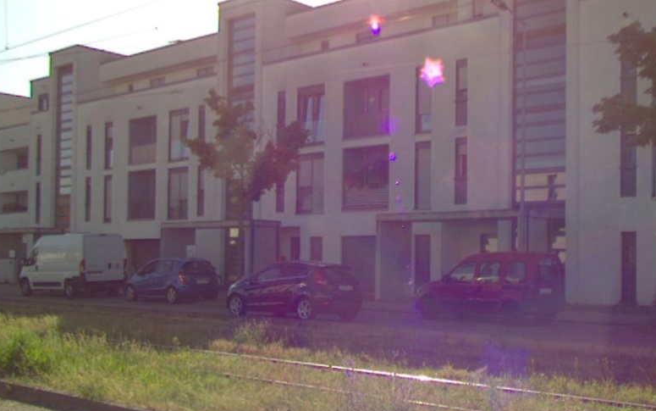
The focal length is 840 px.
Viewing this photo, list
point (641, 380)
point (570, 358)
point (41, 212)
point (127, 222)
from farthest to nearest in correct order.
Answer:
point (41, 212)
point (127, 222)
point (570, 358)
point (641, 380)

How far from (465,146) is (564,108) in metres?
4.04

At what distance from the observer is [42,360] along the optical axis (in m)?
9.48

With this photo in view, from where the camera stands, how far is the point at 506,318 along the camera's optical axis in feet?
65.2

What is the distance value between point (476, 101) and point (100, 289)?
16146 mm

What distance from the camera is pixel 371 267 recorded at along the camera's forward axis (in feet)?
109

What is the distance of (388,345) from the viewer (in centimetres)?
1469

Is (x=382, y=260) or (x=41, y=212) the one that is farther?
(x=41, y=212)

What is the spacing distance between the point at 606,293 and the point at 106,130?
30.3 meters

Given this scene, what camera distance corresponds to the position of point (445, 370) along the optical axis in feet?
37.1

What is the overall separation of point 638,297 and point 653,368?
1467 centimetres

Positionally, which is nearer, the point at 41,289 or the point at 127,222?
the point at 41,289

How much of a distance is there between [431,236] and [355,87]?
7.61 metres

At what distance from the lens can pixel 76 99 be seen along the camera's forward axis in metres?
49.2

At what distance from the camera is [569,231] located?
2702 centimetres

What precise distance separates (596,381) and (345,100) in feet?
84.4

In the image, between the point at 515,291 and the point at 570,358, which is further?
the point at 515,291

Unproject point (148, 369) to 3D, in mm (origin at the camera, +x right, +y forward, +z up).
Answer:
(-1904, 9191, -1720)

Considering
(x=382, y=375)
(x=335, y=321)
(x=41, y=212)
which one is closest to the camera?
(x=382, y=375)

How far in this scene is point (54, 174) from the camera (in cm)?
5085

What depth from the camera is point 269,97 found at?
37.8 metres

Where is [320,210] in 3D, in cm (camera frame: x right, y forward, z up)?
(-25, 3541, -21)

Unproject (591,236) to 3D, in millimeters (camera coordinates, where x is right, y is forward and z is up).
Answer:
(8490, 26591, -985)
